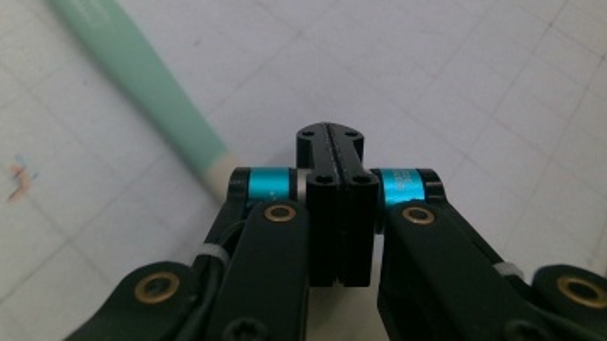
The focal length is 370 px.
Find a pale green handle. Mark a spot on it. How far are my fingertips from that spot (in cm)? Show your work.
Where the fingertips would meet: at (322, 162), depth ≈ 11.4 cm
Pale green handle: at (107, 32), depth ≈ 12.5 cm
Ahead = object depth - fingertip depth = 12.5 - 11.4 = 1.1 cm
Right of the fingertips ≈ -7.2 cm
Down from the fingertips ≈ -4.4 cm
Distance = √(ahead² + right² + down²) = √(1.1² + (-7.2)² + (-4.4)²) = 8.5 cm
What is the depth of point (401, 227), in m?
0.067
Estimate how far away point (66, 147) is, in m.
0.109
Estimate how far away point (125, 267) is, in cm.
9.6
